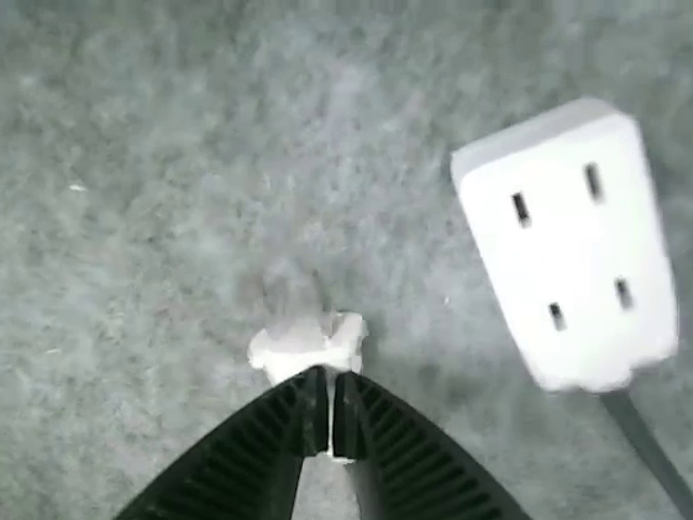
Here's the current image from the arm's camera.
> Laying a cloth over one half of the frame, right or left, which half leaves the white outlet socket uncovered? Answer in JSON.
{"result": "left"}
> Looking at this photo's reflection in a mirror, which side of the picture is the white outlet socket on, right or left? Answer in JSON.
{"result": "left"}
